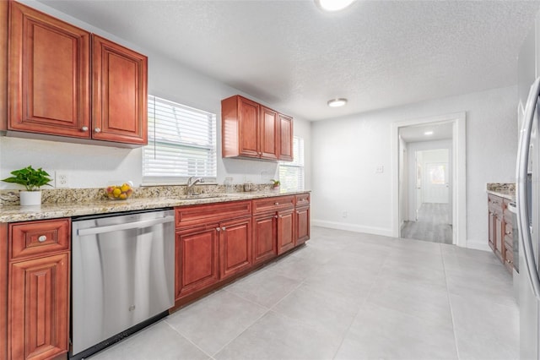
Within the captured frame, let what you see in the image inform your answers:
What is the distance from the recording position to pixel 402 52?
2.43 m

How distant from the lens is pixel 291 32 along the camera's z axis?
209cm

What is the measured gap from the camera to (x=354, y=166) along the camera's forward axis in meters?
4.71

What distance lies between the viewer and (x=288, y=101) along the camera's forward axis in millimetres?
3973

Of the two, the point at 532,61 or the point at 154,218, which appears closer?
the point at 532,61

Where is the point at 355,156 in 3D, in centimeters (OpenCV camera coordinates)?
(176, -48, 470)

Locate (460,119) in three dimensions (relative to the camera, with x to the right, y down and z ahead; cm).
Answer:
(302, -96, 363)

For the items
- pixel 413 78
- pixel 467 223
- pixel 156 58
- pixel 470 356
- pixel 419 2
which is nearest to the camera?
pixel 470 356

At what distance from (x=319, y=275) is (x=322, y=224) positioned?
265cm

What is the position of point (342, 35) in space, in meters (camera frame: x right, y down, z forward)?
(0.68, -1.35, 2.14)

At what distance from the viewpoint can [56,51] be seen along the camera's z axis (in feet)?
5.17

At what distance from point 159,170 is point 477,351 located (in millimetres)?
2960

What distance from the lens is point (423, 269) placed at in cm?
274

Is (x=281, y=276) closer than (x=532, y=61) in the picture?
No

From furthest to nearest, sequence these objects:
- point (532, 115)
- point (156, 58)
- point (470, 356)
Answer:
point (156, 58) → point (470, 356) → point (532, 115)

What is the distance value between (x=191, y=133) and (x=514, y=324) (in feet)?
11.1

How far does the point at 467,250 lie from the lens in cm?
345

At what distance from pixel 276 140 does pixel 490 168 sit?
326 centimetres

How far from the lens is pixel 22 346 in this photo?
1.17 meters

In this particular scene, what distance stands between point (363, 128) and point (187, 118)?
341cm

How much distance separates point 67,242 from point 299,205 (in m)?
2.66

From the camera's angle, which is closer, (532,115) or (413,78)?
(532,115)

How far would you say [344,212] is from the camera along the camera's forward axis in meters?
4.86
